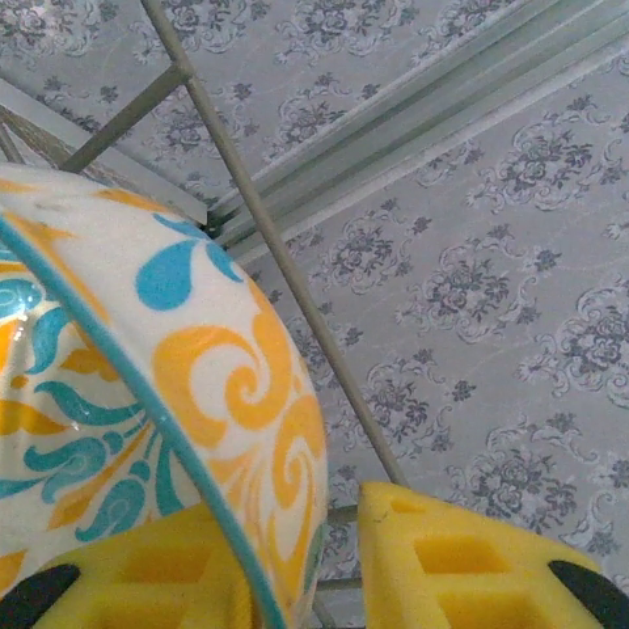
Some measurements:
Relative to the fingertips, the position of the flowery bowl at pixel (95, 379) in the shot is higher.
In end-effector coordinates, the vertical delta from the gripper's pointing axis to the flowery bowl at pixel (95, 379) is 0.3 cm up.
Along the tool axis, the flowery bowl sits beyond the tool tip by 3.9 cm.
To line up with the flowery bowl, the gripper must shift left.
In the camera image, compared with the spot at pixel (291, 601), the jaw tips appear higher.
